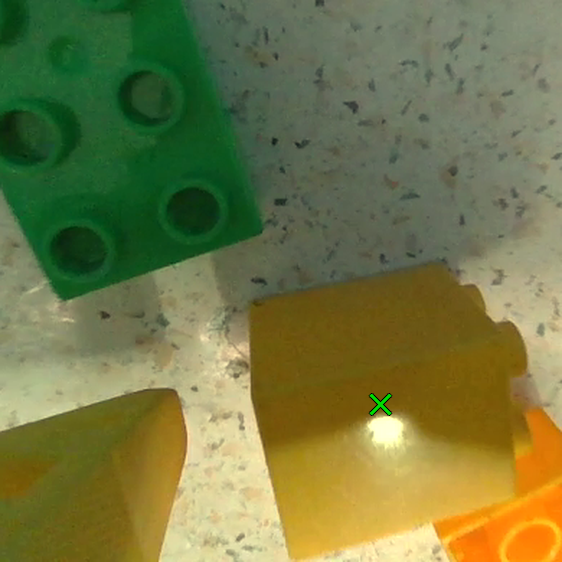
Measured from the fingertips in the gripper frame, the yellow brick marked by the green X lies 0.0 in to the right, 0.4 in up and 0.3 in back.
